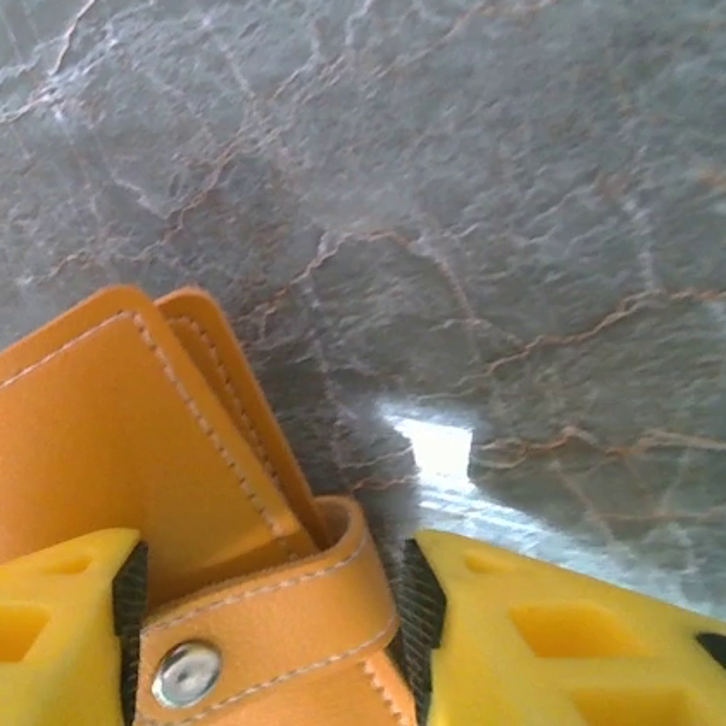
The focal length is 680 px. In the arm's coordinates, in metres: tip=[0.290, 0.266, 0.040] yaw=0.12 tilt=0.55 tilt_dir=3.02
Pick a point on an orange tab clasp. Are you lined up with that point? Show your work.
Orange tab clasp: pixel (271, 640)
Spot straight below the gripper: (280, 560)
Error right in the picture ≈ 0.002 m
Error up in the picture ≈ -0.008 m
Picture right, in the arm's axes = (cos(yaw), sin(yaw)) = (cos(0.12), sin(0.12)) = (0.993, 0.120)
Picture up, in the arm's axes = (-sin(yaw), cos(yaw)) = (-0.120, 0.993)
Move = error right × picture right + error up × picture up = 0.002 × (0.993, 0.120) + (-0.008) × (-0.120, 0.993) = (0.003, -0.008) m
New position = tip + move = (0.290, 0.266) + (0.003, -0.008) = (0.293, 0.258) m
Distance to move = √(0.003² + (-0.008)²) = 0.009 m
Lined up (within 0.02 m)? 0.009 < 0.02, so yes
